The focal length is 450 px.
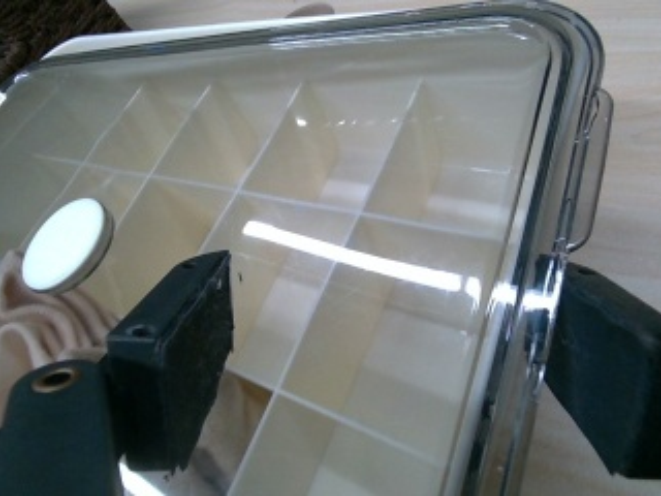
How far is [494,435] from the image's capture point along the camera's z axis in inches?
3.55

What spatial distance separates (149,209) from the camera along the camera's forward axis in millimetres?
215

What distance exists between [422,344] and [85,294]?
0.410 ft

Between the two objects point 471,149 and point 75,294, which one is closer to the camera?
point 75,294

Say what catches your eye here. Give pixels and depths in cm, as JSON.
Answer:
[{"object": "side latch", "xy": [589, 172], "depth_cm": 11.1}]

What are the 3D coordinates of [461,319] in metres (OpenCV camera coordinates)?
(0.049, 0.027, 0.169)

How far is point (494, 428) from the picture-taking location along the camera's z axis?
0.090 m

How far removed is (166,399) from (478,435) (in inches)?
2.38

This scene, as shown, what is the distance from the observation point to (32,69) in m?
0.266

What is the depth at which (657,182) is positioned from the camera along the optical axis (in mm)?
173

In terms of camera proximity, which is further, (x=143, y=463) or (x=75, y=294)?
(x=75, y=294)

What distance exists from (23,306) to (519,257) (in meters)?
0.163

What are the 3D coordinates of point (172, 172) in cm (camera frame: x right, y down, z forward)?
(-7.6, -3.6, 21.6)

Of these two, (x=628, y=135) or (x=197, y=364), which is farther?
(x=628, y=135)

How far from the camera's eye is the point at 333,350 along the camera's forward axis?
16.1cm

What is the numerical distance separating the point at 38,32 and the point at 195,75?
0.559ft

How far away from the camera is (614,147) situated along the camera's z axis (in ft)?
0.613

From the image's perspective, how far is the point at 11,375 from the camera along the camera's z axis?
0.488 feet
